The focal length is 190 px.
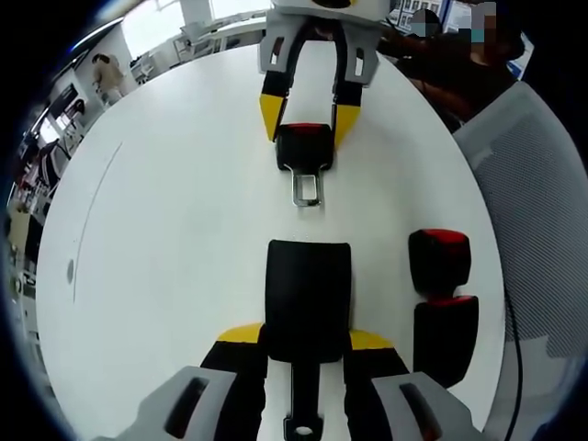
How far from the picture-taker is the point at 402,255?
0.461ft

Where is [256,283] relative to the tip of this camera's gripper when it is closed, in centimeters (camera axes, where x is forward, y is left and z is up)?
(1.9, 3.7, 2.3)

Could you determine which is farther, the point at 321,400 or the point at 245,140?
the point at 245,140

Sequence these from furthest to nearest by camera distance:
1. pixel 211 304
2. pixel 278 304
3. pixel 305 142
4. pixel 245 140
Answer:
pixel 245 140 → pixel 305 142 → pixel 211 304 → pixel 278 304

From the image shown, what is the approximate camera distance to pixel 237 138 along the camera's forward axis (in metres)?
0.185

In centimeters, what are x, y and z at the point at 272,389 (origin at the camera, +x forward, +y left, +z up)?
(10.7, 2.2, -11.3)

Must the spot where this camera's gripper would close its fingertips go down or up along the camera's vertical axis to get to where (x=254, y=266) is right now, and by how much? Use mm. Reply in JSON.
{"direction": "up", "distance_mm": 35}

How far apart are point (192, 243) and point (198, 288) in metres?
0.039

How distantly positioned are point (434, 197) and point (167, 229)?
260mm

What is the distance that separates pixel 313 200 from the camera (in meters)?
0.154

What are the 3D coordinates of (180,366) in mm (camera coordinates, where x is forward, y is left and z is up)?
(109, 102, -109)

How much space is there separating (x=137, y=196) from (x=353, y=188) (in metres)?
0.240

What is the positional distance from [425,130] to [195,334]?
1.123ft

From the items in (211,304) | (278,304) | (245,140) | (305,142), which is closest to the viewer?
(278,304)

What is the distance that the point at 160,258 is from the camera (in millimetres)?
140

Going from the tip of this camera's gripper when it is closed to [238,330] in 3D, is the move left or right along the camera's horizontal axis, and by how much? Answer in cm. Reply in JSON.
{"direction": "left", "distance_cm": 3.8}

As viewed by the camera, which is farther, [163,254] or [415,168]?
[415,168]

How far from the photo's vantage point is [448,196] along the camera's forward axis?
6.34 inches

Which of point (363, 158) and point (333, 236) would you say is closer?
point (333, 236)

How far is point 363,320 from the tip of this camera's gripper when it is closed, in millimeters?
41

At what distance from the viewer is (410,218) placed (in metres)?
0.151

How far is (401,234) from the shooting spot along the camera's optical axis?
0.146m

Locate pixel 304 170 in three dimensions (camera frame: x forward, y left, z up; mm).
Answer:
(159, -1, 54)

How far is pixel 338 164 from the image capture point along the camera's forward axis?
169mm

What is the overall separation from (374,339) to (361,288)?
5.2 cm

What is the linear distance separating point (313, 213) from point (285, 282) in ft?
0.223

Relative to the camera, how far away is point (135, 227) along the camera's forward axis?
151 mm
